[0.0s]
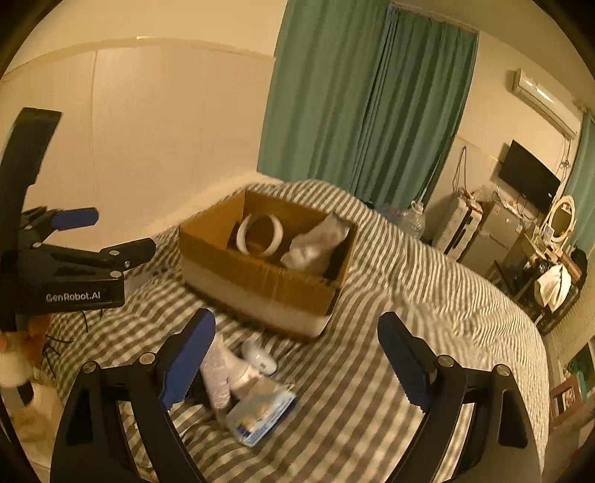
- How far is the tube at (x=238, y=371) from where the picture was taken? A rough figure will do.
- Approximately 23 centimeters.
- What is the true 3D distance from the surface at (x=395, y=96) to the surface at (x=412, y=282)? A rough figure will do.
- Approximately 224 centimeters.
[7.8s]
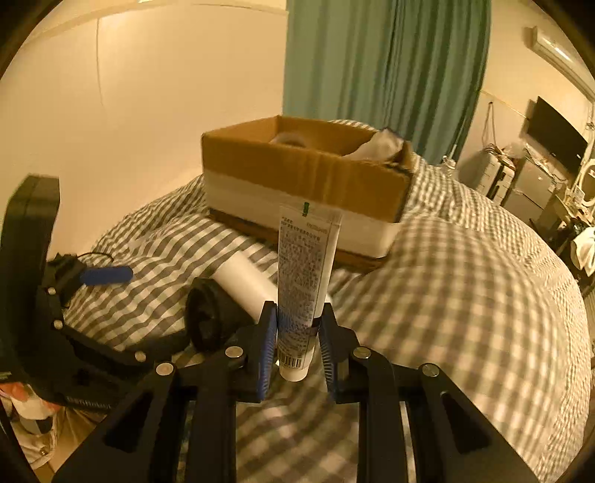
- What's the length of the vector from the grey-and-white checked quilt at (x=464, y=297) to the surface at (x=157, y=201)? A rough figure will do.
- Approximately 61 centimeters.
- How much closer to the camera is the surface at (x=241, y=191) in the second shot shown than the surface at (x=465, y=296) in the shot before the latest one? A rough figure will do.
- 29 centimeters.
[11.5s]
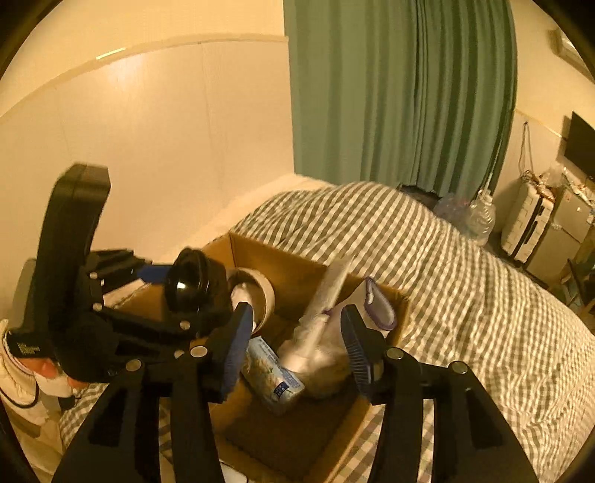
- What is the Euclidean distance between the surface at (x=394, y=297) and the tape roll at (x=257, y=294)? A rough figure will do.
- Approximately 16 centimeters.
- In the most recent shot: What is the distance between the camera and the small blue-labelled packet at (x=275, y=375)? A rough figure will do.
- Approximately 18 centimeters.
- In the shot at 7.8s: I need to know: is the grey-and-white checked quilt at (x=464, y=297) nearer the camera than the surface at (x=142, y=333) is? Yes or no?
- Yes.
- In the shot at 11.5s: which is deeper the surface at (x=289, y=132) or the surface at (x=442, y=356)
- The surface at (x=289, y=132).
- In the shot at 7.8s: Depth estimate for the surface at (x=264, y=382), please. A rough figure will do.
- Approximately 7 centimeters.
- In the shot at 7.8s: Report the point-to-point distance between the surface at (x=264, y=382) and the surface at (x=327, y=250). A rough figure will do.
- Approximately 5 centimeters.
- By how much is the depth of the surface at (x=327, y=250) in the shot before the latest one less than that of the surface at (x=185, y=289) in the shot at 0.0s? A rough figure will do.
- 24 centimeters.
